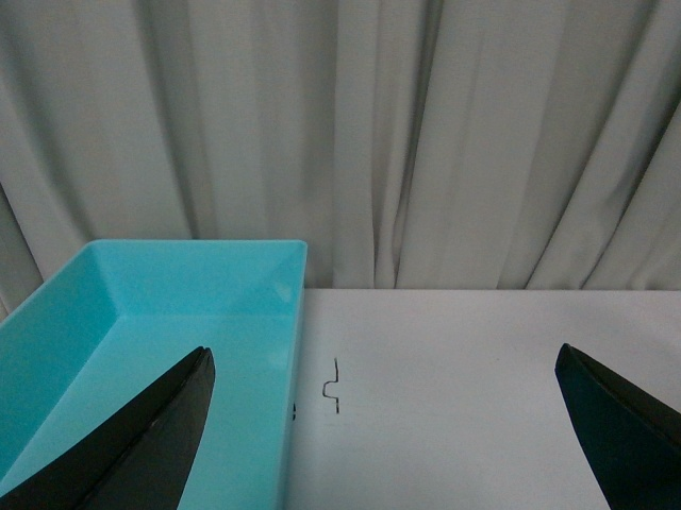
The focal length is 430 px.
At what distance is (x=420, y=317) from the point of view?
0.520 meters

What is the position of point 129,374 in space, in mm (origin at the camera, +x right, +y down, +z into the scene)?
(-216, 117, 433)

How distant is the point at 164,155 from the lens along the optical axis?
0.445 m

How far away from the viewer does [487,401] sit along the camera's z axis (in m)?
0.415

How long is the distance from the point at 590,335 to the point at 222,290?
0.432 metres

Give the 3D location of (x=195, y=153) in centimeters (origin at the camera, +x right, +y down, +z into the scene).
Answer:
(-15.9, -11.9, 46.6)

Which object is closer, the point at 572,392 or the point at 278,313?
the point at 572,392

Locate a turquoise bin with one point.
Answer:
(190,278)

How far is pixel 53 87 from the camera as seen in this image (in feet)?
1.381

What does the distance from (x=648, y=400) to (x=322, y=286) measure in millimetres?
500

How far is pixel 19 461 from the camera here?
35.0cm

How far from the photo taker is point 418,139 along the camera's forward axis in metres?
0.444

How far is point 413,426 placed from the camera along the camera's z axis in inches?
15.35

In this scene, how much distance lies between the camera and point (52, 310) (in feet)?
1.310

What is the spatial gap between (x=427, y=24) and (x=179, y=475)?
43.3cm

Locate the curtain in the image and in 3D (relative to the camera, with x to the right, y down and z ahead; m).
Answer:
(448, 138), at (0.112, -0.126, 0.437)

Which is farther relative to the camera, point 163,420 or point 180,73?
point 180,73

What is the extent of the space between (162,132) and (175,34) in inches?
3.68

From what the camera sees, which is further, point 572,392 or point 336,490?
point 336,490
